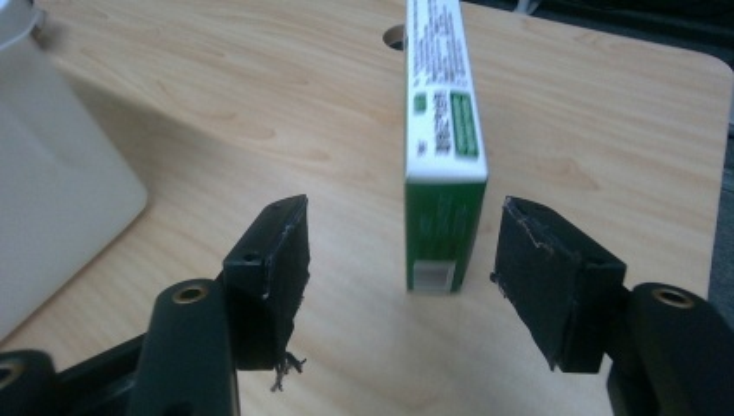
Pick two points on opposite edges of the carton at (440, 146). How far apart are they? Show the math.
Actual size ~ 2.7 cm
Endpoints: (405, 147), (483, 146)
Size in the image = sqrt((483 - 405)**2 + (147 - 146)**2) = 78 px
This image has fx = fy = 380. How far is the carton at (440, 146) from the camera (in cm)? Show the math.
Distance from the camera = focal length * actual size / size in the image = 380 * 2.7 / 78 = 13.2 cm
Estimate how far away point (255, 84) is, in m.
0.319
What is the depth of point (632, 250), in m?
0.206
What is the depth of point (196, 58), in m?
0.350
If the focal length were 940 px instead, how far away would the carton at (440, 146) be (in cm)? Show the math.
Distance from the camera = focal length * actual size / size in the image = 940 * 2.7 / 78 = 32.5 cm
